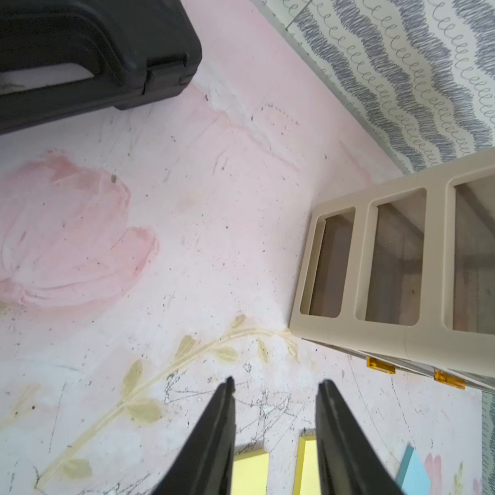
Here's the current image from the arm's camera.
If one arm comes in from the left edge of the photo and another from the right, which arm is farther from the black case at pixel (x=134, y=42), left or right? right
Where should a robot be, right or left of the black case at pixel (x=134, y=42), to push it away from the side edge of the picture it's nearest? left
